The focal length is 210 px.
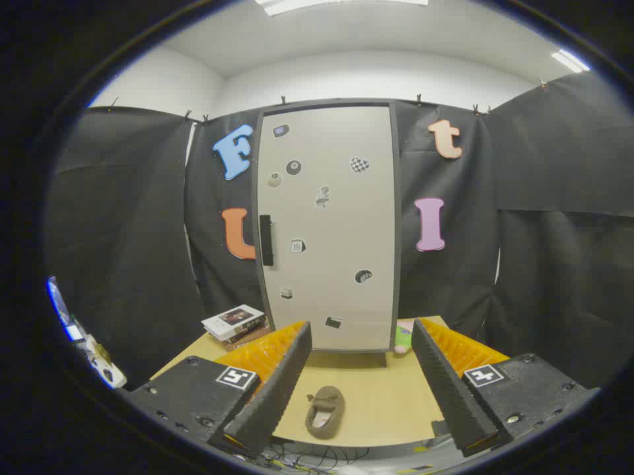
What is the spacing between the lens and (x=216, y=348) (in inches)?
28.41

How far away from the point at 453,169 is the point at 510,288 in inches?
33.41

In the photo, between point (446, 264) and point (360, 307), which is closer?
point (360, 307)

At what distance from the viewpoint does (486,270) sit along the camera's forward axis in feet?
3.04

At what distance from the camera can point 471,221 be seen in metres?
0.94

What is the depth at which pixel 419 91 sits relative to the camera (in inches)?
36.44

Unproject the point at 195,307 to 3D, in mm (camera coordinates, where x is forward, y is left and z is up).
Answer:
(1112, 791, -486)

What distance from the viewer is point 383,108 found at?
464mm

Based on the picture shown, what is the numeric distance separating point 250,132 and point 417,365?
155.3cm

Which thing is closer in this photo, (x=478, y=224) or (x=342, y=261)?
(x=342, y=261)

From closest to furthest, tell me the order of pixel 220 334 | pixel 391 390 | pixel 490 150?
pixel 391 390 → pixel 220 334 → pixel 490 150

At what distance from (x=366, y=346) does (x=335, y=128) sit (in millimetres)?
732

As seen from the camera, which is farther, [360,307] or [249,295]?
[249,295]

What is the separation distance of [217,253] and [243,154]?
2.185ft

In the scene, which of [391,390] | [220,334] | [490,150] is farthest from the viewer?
[490,150]

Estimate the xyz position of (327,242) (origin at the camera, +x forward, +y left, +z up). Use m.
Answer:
(0.544, -0.026, -0.014)

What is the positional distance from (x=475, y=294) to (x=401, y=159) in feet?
3.28

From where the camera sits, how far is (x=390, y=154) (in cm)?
47.8

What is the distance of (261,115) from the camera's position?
0.53m

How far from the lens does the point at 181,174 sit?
1.09m

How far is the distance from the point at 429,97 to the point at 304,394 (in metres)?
1.82

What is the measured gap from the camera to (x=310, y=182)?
531 millimetres

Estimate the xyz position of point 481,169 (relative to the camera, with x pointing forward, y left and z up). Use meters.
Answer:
(0.888, -0.922, 0.464)
